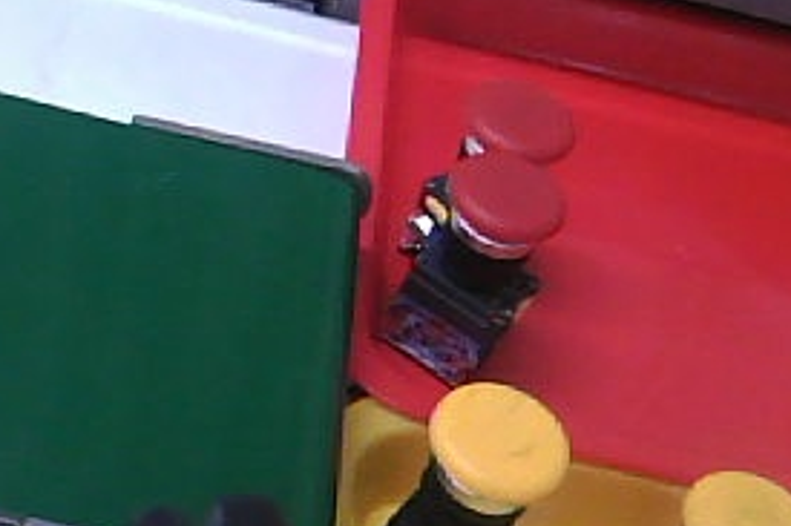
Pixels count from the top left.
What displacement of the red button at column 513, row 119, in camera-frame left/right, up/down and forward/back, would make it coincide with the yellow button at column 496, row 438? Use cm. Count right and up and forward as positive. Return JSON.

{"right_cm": -2.5, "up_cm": -9.2, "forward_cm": -8.8}

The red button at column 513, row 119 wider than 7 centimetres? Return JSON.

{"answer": false}

